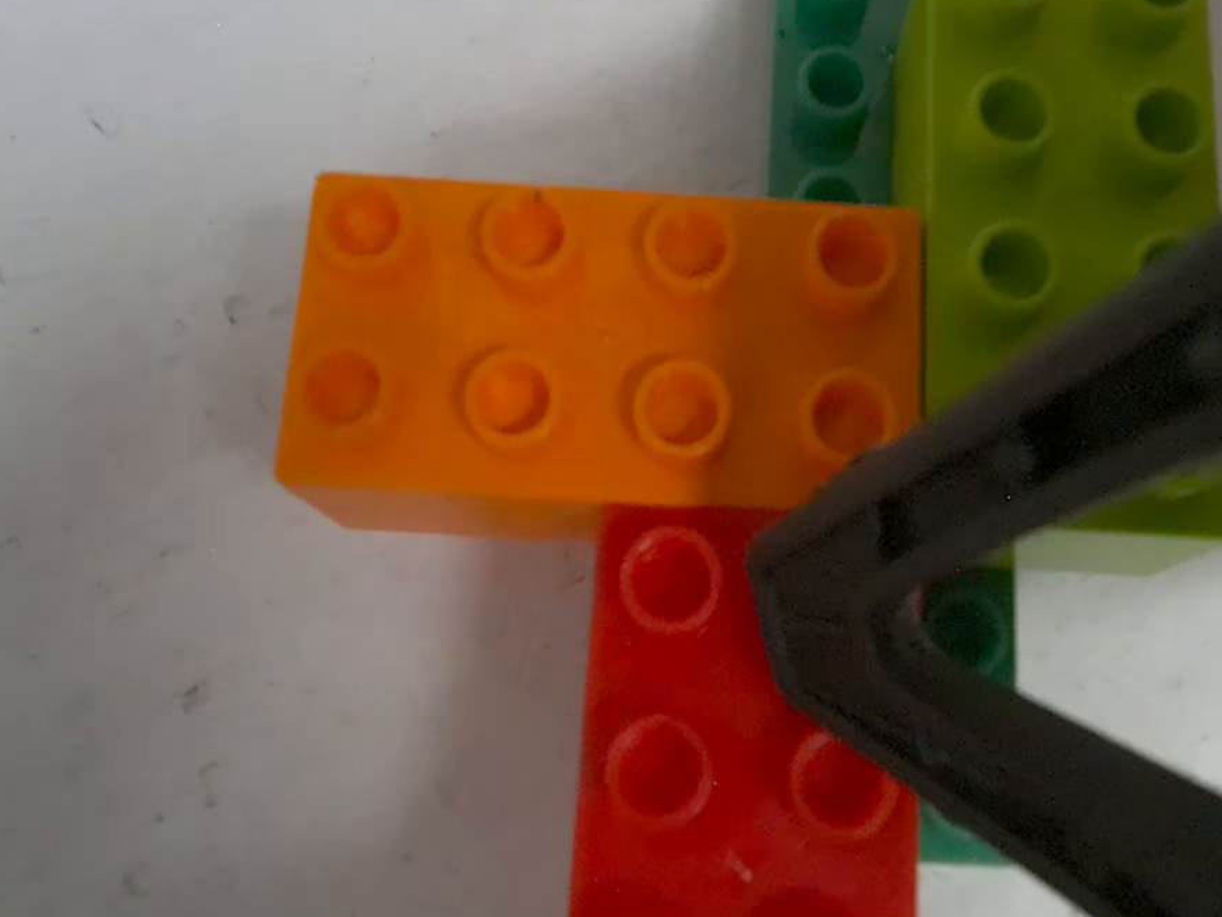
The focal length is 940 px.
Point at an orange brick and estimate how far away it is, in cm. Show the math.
Location: (596, 353)
Edge pixels: (291, 347), (919, 384)
Size in the image = √((919 − 291)² + (384 − 347)²) = 629 px
True size ≈ 6.3 cm
Depth = focal length × true size ÷ size in the image = 940 × 6.3 ÷ 629 = 9.4 cm
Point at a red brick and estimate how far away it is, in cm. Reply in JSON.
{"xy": [740, 905], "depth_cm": 8.5}
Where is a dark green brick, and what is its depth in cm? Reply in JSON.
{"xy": [826, 35], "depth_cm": 12.3}
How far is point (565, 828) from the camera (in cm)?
12.2
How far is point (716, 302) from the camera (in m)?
0.097
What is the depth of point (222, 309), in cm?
13.2
